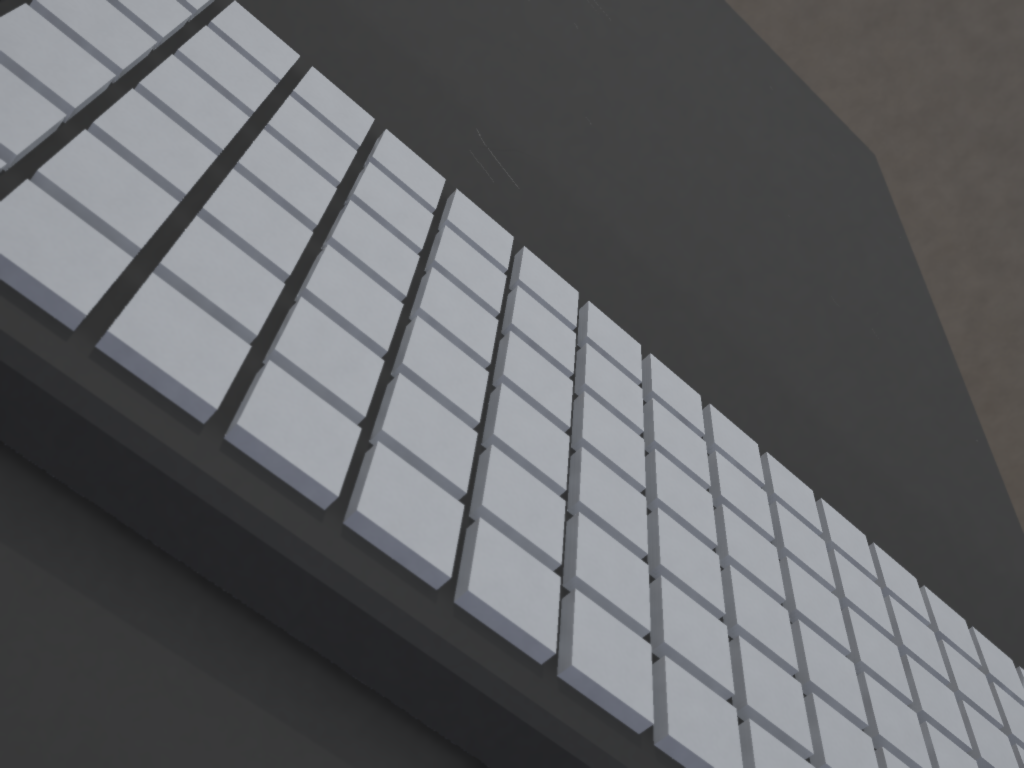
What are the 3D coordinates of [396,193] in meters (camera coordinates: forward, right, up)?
(0.225, -0.022, 0.036)

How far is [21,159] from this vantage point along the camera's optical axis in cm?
15.6

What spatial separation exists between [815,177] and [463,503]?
0.568 metres

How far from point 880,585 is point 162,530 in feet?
0.607

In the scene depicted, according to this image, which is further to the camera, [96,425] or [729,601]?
[729,601]

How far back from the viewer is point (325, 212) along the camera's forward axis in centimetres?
20.6

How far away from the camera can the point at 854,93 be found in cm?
281.7

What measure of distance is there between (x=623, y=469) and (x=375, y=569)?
0.074m

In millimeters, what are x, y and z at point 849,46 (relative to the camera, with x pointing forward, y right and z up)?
(2752, 787, 787)

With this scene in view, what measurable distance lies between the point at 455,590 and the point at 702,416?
0.113 meters

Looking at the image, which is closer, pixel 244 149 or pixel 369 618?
pixel 369 618

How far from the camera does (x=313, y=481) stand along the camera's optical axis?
0.151 metres

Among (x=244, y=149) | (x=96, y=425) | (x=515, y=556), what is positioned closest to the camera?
(x=96, y=425)

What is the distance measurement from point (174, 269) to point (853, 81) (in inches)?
112.75

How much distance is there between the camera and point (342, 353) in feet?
0.573

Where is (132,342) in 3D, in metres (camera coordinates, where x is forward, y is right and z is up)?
(0.143, -0.046, 0.005)

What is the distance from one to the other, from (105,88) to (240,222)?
1.18 inches

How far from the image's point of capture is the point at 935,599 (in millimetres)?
291

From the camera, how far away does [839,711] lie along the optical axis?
216 millimetres

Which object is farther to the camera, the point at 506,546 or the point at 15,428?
the point at 506,546

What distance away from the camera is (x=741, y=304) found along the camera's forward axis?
1.340ft

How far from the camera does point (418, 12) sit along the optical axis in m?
0.368

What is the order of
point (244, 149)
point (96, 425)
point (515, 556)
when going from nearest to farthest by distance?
point (96, 425) → point (515, 556) → point (244, 149)
